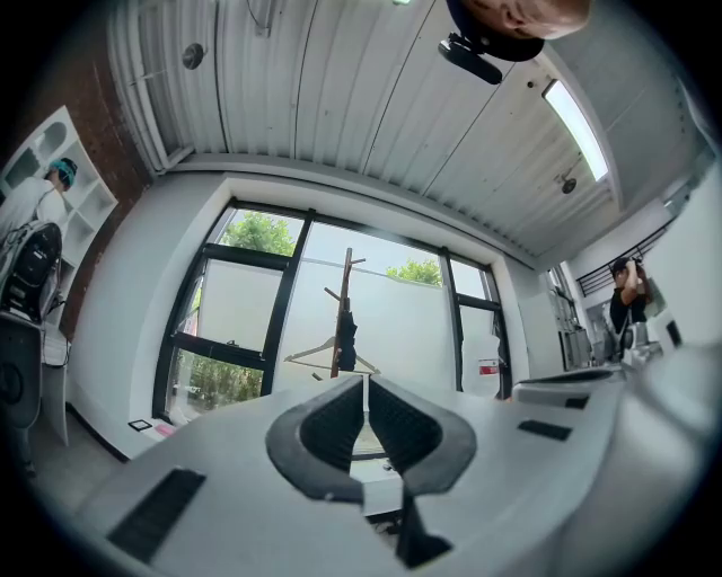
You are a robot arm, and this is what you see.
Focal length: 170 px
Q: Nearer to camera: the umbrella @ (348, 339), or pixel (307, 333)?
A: the umbrella @ (348, 339)
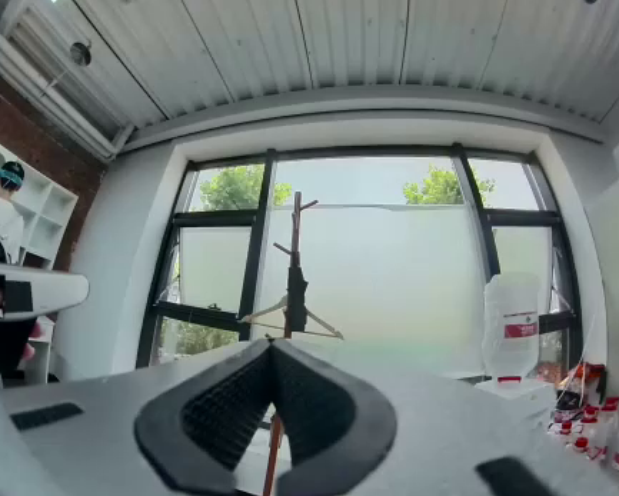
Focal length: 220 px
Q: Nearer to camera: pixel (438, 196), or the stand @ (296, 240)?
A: the stand @ (296, 240)
